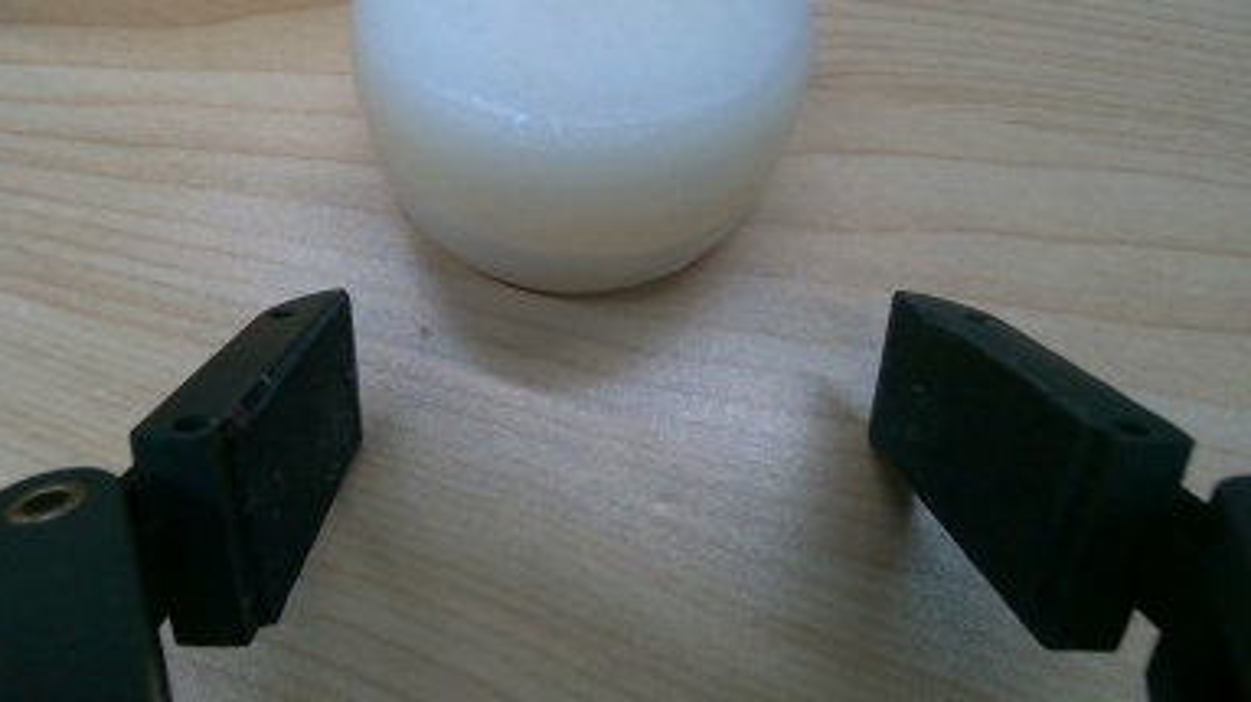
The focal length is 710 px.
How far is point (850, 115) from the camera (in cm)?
13.3
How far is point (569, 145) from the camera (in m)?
0.09
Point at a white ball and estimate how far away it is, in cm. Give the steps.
Location: (586, 47)
Edge pixels: (364, 104), (798, 104)
Apparent size = 798 − 364 = 434 px
Real size ≈ 5.8 cm
Depth = focal length × real size ÷ apparent size = 710 × 5.8 ÷ 434 = 9.5 cm
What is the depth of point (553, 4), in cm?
9.0
